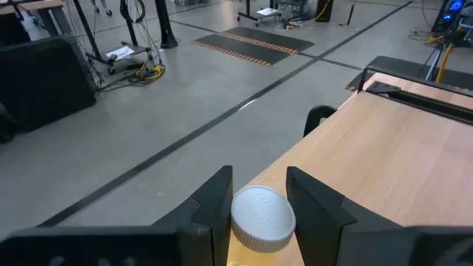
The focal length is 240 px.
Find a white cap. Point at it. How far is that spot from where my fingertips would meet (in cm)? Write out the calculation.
Where the fingertips would meet: at (260, 177), depth ≈ 11.0 cm
White cap: at (263, 218), depth ≈ 8.8 cm
Forward = object depth - fingertip depth = 8.8 - 11.0 = -2.2 cm
Right of the fingertips ≈ -0.1 cm
Down from the fingertips ≈ 1.2 cm
Distance = sqrt(forward^2 + right^2 + down^2) = sqrt((-2.2)^2 + (-0.1)^2 + 1.2^2) = 2.5 cm
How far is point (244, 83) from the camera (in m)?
2.424
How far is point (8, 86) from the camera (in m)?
1.710
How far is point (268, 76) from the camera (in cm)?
251.7
